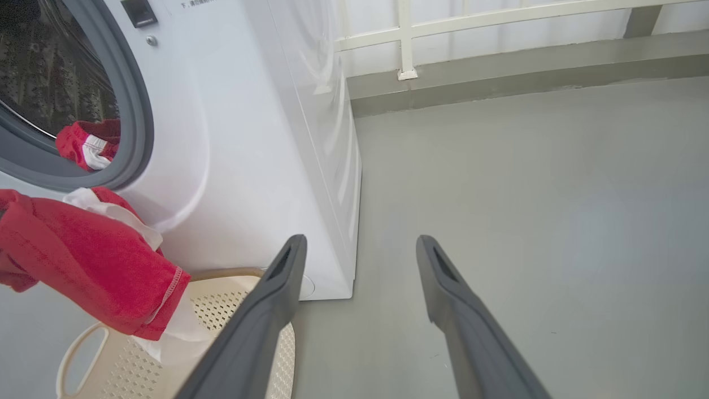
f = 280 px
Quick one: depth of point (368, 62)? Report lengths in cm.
Approx. 105.8 cm
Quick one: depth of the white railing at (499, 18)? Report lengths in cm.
Approx. 92.1 cm
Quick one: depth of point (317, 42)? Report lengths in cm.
Approx. 39.1 cm
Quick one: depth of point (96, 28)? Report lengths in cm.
Approx. 22.3 cm
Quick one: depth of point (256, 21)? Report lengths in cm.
Approx. 21.2 cm
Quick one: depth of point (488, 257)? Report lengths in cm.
Approx. 50.2 cm
